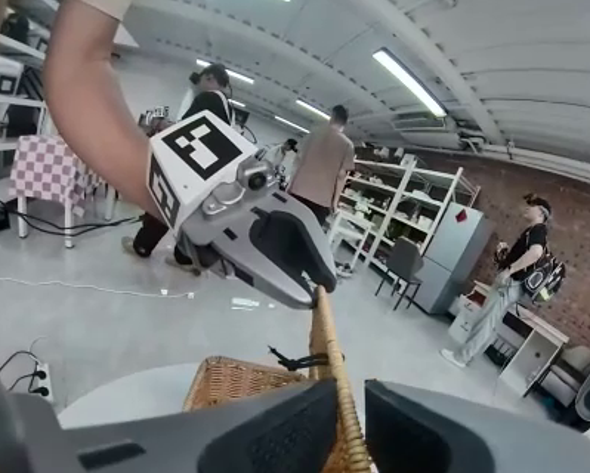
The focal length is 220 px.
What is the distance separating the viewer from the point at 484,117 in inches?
86.50

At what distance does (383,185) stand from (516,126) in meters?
2.48

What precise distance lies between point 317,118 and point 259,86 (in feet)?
5.71

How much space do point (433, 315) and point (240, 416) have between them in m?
3.31

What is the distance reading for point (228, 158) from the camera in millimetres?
200

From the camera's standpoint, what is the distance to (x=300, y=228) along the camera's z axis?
0.22 metres

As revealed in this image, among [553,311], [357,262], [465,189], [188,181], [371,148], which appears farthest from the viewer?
[371,148]

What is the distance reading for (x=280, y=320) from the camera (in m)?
1.62

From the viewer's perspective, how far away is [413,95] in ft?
9.79

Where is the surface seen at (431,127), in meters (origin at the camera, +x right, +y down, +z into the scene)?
(2.145, -1.911, 3.139)

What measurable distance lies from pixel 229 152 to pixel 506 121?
372.7cm

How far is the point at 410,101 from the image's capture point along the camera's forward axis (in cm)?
319.3

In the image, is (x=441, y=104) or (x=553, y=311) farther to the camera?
(x=441, y=104)

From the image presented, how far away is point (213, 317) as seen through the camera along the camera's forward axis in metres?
1.46

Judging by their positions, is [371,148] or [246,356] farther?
[371,148]

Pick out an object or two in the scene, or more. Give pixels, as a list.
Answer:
- thin dark cord [281, 361]

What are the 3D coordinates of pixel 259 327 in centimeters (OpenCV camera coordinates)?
(-26.2, 61.5, 147.6)

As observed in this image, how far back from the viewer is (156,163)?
181mm
